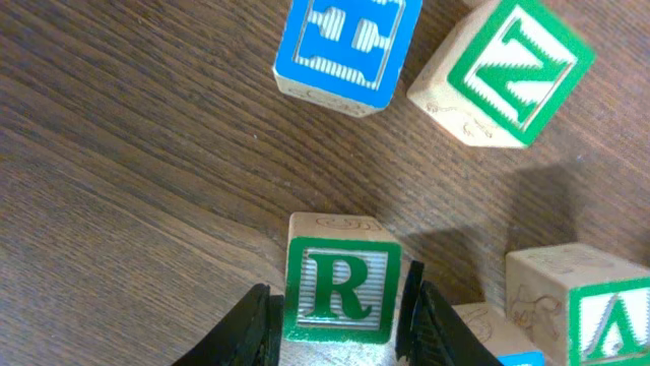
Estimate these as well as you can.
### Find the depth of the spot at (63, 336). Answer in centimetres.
Along the camera's viewing axis, the spot at (63, 336) is 11.4 centimetres out.

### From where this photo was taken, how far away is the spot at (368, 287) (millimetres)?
The distance between the lens and the spot at (368, 287) is 87 millimetres.

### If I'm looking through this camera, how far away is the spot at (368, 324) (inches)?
From the lens, the spot at (368, 324) is about 3.5 inches away.

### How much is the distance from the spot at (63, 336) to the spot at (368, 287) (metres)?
A string stretched from the spot at (63, 336) to the spot at (368, 287) would measure 0.109 metres.

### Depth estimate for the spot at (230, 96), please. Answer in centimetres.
Relative to the camera, the spot at (230, 96) sits at a depth of 10.9 centimetres.

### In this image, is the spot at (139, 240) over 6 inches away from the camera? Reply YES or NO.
NO.

